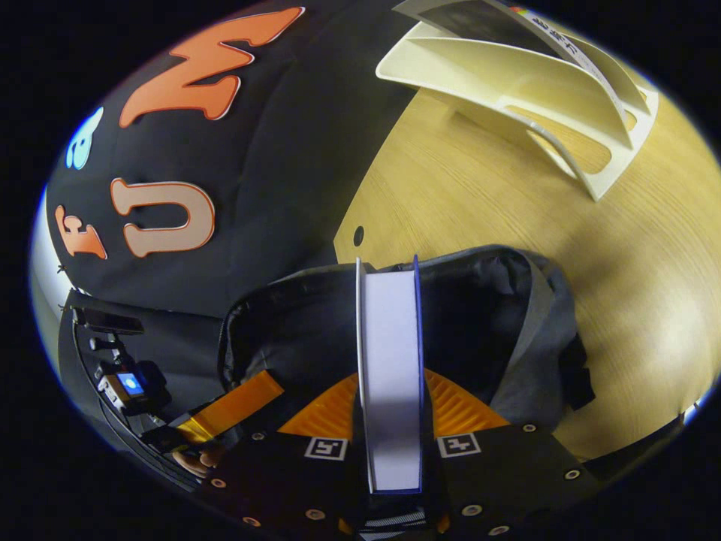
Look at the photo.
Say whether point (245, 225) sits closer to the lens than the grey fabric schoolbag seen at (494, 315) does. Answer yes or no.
No
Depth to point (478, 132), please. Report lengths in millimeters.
It's 281 millimeters away.
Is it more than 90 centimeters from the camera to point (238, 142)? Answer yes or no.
No
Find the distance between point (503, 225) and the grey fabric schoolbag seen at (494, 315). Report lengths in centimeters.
That's roughly 12.5 centimeters.
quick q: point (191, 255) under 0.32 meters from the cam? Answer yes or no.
No
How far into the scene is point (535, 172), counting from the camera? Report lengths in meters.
I'd estimate 0.206 meters.
